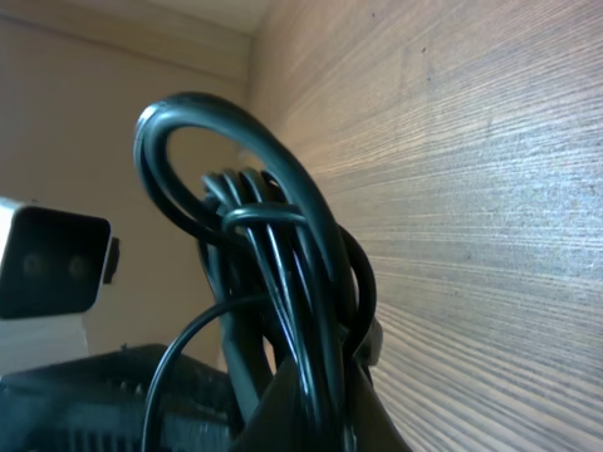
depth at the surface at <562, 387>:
190 mm.
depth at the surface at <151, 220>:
867 mm.
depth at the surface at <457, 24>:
288 mm.
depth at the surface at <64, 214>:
168 mm.
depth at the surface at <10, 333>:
174 mm.
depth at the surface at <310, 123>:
531 mm.
